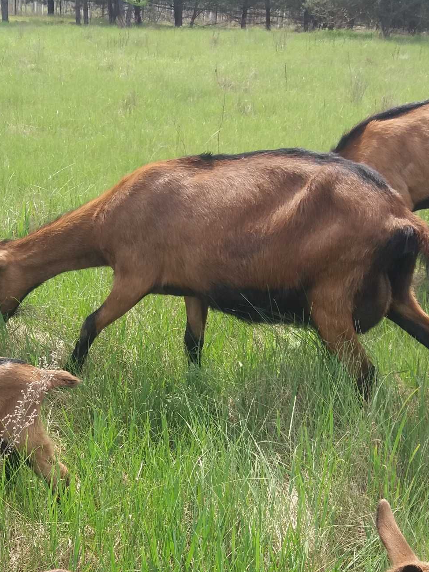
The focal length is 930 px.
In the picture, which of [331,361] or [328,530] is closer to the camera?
[328,530]

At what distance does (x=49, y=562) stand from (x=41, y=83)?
14.8 metres

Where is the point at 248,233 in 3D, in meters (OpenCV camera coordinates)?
(0.19, -0.29, 5.39)

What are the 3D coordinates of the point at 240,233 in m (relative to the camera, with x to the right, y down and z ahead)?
(0.15, -0.29, 5.41)

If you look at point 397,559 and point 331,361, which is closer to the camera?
point 397,559

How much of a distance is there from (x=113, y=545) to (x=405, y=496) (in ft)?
4.28

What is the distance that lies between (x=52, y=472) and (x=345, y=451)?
137 cm

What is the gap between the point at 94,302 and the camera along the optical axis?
6638 mm

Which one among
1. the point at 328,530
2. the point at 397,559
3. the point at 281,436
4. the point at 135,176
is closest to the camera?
the point at 397,559

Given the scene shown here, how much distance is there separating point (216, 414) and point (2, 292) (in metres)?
1.87

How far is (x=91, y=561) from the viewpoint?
353cm

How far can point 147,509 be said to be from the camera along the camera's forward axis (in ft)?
11.8

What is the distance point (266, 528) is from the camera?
352cm

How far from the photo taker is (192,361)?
5.73 meters

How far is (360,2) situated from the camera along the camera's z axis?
4663cm

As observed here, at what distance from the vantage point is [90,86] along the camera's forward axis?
17.5 meters

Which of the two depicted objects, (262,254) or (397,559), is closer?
(397,559)

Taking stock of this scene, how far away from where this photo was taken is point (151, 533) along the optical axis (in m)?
3.41

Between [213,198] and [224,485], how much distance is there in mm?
2249

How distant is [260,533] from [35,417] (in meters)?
1.24

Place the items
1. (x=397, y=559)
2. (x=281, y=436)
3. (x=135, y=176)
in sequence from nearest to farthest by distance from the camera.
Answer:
1. (x=397, y=559)
2. (x=281, y=436)
3. (x=135, y=176)

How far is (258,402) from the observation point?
513 cm

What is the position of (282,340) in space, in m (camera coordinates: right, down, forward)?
(0.42, 0.34, 5.85)
